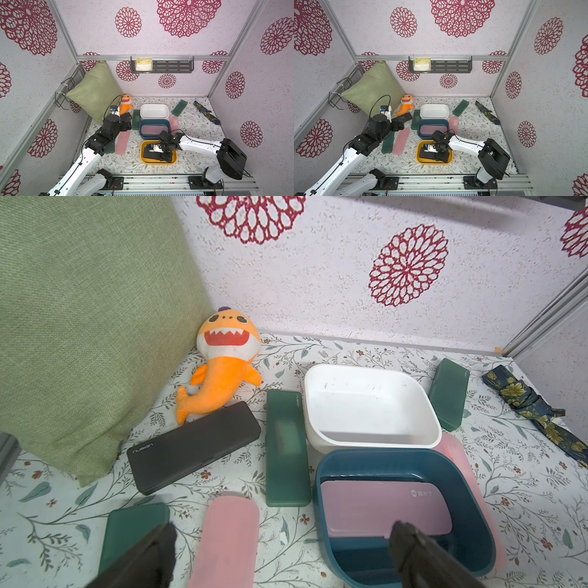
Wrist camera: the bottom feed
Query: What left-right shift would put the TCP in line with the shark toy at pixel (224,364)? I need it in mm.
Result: 115 mm to the left
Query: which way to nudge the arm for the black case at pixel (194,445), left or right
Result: Left
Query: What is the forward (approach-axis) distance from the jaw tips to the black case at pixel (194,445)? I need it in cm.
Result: About 24.0 cm
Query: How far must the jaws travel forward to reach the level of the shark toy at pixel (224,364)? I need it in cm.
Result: About 33.6 cm
